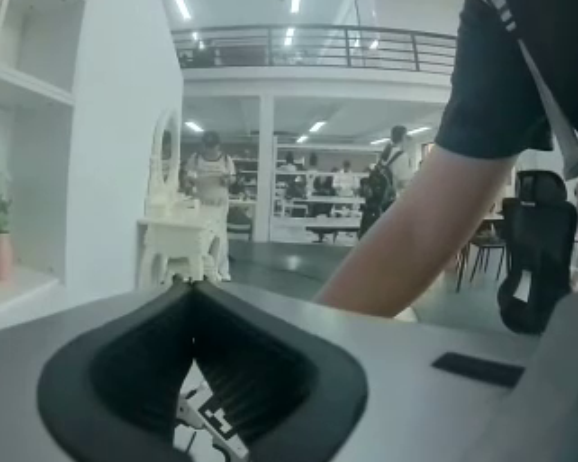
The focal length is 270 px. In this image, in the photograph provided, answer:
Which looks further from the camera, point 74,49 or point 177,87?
point 177,87

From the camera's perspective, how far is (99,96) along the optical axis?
0.87m

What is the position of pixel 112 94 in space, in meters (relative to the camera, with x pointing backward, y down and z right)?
(-0.976, -0.630, -0.804)

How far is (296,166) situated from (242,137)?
44.33 inches

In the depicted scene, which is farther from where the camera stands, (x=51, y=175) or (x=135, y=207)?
(x=135, y=207)

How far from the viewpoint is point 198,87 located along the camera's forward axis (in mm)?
3643

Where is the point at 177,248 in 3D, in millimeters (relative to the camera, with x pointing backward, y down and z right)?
(-1681, 140, -696)

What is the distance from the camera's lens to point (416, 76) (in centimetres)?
405.5

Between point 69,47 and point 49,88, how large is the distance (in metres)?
0.18

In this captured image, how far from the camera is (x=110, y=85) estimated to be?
94.8 centimetres

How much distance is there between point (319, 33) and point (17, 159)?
5.15 metres

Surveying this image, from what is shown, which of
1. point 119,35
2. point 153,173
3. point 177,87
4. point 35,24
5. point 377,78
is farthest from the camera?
point 377,78

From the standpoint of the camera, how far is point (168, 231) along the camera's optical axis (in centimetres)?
164.5

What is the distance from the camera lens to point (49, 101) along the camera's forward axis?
1.401 ft

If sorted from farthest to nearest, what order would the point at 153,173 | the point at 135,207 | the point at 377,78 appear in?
the point at 377,78 → the point at 153,173 → the point at 135,207

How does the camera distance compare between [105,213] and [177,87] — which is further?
[177,87]

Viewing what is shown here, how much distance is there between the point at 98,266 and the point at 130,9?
1441mm

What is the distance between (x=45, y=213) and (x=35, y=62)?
0.45m

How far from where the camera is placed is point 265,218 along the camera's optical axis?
4638mm

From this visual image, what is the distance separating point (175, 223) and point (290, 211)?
3.56 metres

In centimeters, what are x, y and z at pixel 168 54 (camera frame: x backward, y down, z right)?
(-181.7, -149.0, -94.5)

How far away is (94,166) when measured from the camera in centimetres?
93.2

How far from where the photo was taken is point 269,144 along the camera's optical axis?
4.33 meters
